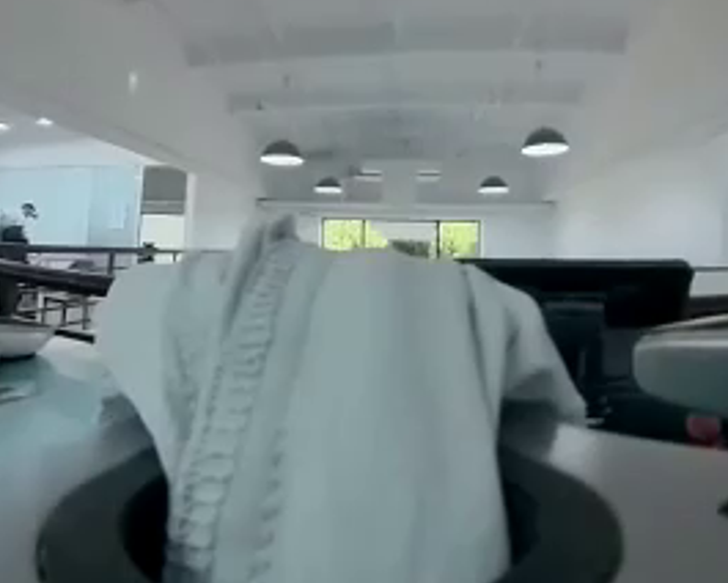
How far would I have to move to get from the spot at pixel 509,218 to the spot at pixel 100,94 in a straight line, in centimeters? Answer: About 703.2 cm
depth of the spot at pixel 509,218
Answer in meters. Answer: About 7.665 m
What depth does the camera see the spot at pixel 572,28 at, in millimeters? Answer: About 4056 mm
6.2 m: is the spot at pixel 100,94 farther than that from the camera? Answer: Nope
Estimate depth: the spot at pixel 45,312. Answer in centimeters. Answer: About 408.9 cm
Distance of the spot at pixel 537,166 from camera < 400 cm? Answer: Nope
